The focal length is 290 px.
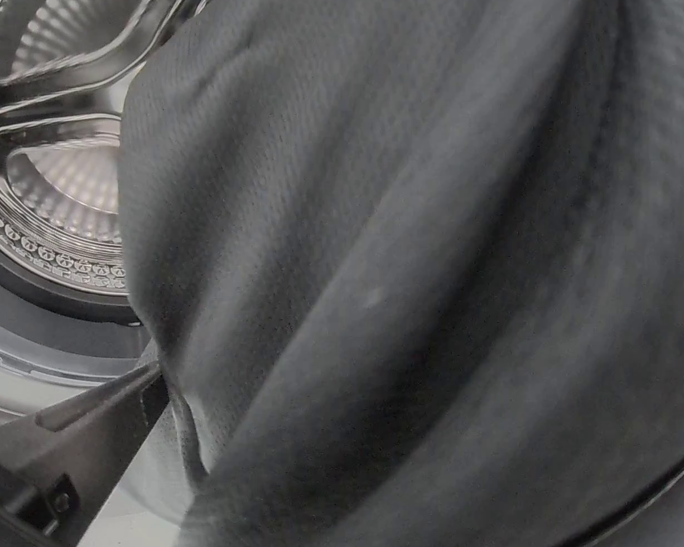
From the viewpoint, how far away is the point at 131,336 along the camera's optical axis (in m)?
0.169

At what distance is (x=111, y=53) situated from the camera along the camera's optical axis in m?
0.207

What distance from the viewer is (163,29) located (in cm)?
22.7

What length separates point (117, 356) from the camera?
149mm

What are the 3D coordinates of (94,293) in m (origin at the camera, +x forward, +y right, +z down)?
(0.176, -0.186, 0.024)

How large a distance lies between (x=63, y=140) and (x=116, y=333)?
29.4cm

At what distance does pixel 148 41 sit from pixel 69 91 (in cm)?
11.7

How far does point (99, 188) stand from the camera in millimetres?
307

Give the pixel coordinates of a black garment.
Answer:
[469,234]

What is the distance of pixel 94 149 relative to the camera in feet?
0.896

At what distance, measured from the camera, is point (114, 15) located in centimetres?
18.7

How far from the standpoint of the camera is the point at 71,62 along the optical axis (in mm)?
186

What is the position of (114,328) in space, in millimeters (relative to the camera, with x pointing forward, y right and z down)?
(168, -156, 45)
